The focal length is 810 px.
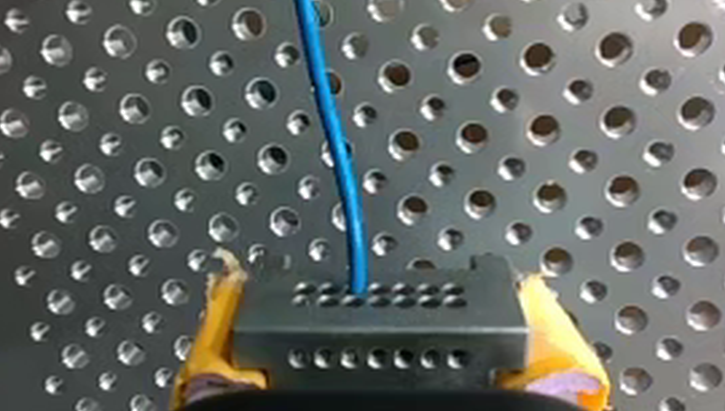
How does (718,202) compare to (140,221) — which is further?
(140,221)

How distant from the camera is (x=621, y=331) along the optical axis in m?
0.244

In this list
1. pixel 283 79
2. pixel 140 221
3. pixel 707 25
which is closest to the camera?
pixel 707 25

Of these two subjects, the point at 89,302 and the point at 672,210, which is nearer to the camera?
the point at 672,210

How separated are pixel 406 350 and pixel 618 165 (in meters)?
0.142

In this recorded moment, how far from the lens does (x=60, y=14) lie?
9.42 inches

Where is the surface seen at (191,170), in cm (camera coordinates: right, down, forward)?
(-5.2, -1.1, 24.8)

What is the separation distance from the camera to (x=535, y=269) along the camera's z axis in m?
0.242

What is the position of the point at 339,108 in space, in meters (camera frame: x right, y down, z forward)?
(-0.007, -0.028, 0.236)

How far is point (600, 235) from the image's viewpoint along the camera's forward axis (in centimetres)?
23.5

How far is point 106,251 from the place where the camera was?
26.1 centimetres

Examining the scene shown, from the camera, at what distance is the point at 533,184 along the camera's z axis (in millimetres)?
234

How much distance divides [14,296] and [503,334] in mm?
213

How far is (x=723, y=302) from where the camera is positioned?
0.236 m

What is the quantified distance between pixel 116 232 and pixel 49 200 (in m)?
0.024

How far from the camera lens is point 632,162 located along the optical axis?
22.8cm

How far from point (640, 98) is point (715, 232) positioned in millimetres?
45

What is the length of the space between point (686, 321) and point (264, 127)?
0.137 metres

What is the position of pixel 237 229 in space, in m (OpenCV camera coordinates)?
(-0.039, 0.008, 0.254)

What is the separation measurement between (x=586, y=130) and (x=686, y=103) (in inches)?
1.10

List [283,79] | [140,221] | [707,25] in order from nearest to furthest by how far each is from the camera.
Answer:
1. [707,25]
2. [283,79]
3. [140,221]

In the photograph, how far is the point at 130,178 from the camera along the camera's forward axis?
252 millimetres
